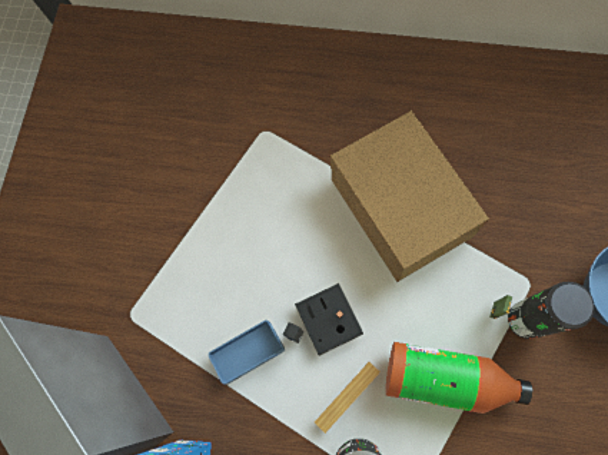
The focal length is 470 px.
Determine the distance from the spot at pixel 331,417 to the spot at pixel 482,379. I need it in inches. 7.8
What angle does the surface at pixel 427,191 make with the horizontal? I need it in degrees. 0
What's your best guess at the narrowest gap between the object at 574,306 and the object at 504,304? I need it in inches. 0.6
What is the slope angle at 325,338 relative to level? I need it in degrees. 1
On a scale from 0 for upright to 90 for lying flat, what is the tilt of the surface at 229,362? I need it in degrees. 90
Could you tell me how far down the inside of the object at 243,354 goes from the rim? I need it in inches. 0.8
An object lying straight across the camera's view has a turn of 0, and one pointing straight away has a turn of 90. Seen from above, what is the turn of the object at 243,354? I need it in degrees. 29
